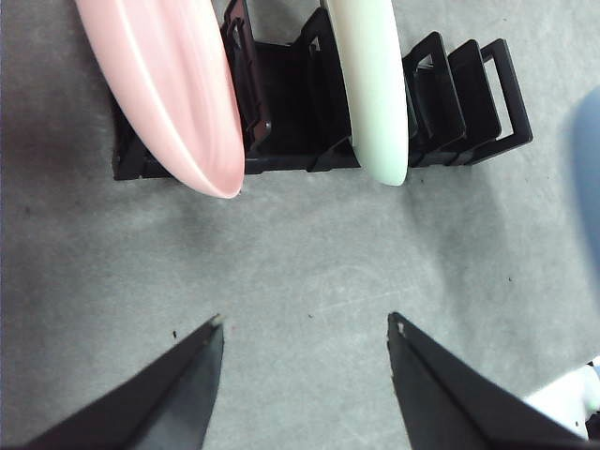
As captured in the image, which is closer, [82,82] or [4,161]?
[4,161]

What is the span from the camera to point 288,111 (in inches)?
14.89

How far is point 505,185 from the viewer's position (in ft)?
1.767

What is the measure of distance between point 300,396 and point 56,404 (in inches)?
6.56

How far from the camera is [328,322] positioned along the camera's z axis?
1.184 ft

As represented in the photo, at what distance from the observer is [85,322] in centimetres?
27.1

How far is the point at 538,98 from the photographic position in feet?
2.059

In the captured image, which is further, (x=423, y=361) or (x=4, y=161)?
(x=4, y=161)

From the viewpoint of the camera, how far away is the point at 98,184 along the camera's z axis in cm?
29.3

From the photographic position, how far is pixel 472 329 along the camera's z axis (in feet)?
1.474

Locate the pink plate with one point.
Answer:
(170, 83)

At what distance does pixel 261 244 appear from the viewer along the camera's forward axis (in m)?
0.346

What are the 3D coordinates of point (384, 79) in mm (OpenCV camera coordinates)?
(46, -87, 252)

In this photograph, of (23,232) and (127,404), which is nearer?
(127,404)

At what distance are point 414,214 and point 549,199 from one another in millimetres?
262

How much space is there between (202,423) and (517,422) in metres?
0.070

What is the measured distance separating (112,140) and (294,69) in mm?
173

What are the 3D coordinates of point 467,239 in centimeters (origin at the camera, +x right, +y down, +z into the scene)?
(17.9, 1.6, 47.7)
